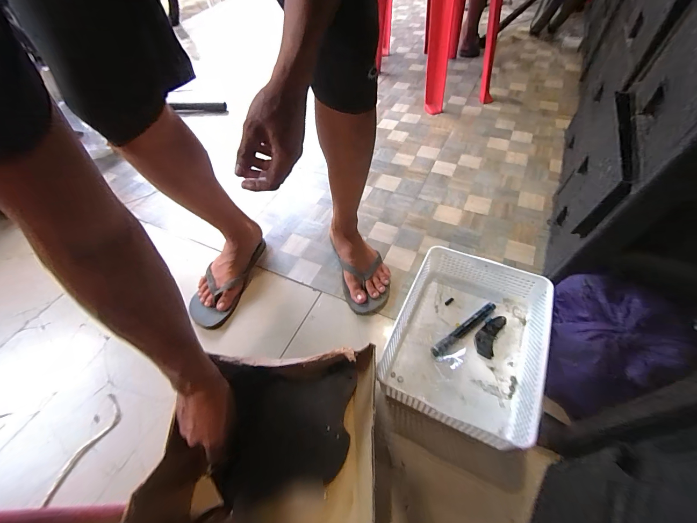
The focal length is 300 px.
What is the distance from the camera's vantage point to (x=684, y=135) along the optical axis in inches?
15.38

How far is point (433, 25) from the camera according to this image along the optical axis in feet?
3.481

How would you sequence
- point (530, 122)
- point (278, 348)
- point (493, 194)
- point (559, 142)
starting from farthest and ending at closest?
1. point (530, 122)
2. point (559, 142)
3. point (493, 194)
4. point (278, 348)

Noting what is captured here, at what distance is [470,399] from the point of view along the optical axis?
546 millimetres

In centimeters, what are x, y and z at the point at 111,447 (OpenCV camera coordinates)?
(-42.8, 33.5, 54.6)

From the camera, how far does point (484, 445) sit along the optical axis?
1.645 ft

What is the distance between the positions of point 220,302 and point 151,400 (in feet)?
0.744

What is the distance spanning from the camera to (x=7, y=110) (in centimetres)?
18.3

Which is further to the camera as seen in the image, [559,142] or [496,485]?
[559,142]

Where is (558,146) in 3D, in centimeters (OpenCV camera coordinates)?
(68.7, -37.6, 100.2)

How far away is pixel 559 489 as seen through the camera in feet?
1.603

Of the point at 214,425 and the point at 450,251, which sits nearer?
the point at 214,425

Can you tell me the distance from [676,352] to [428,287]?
394mm

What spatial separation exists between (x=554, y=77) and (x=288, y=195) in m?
1.331

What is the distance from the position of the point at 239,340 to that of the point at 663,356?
705 mm

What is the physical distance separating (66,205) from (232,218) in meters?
0.456

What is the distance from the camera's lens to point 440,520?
1.462 ft

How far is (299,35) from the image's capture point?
12.91 inches

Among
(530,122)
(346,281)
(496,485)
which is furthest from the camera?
(530,122)

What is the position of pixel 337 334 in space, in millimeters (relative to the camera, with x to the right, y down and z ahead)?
(-25, 157, 659)

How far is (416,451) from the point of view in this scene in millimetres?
505

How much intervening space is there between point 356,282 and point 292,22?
47.9cm

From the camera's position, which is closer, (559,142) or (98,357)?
(98,357)
